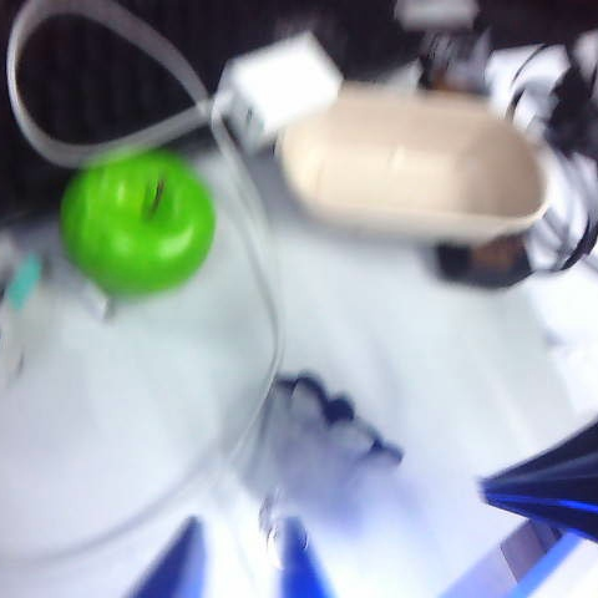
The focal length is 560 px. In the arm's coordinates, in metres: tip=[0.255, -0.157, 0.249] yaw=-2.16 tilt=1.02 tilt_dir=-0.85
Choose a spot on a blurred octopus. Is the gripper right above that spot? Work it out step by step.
Blurred octopus: pixel (320, 435)
Where the gripper would land: (95, 562)
Offset right in the picture ~ 0.124 m
Offset up in the picture ~ 0.077 m
Picture right, in the arm's axes = (cos(yaw), sin(yaw)) = (cos(-2.16), sin(-2.16)) = (-0.556, -0.831)
Picture up, in the arm's axes = (-sin(yaw), cos(yaw)) = (0.831, -0.556)
Move = offset right * picture right + offset up * picture up = 0.124 * (-0.556, -0.831) + 0.077 * (0.831, -0.556) = (-0.005, -0.146) m
Goal = tip + move = (0.255, -0.157) + (-0.005, -0.146) = (0.250, -0.303) m
Length of the move = sqrt((-0.005)**2 + (-0.146)**2) = 0.146 m
Lined up (within 0.02 m)? 0.146 >= 0.02, so no
